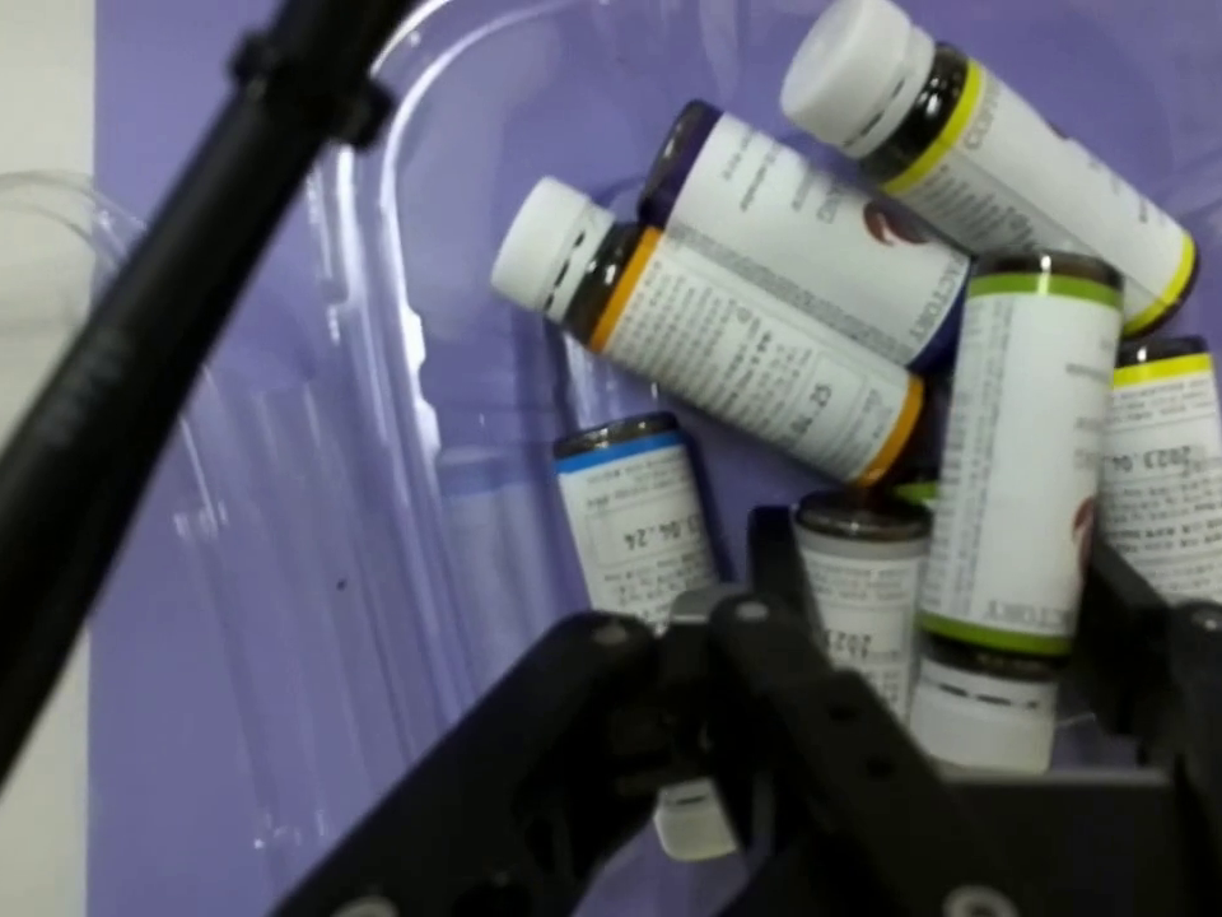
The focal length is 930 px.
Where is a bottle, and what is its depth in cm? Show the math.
Location: (891, 97)
Edges: (945, 234), (1035, 113)
Apparent size = √((1035 − 945)² + (234 − 113)²) = 151 px
True size ≈ 2.3 cm
Distance from the camera = focal length × true size ÷ apparent size = 930 × 2.3 ÷ 151 = 14.2 cm
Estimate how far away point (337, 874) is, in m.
0.080
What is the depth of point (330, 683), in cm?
18.9
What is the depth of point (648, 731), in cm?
11.5
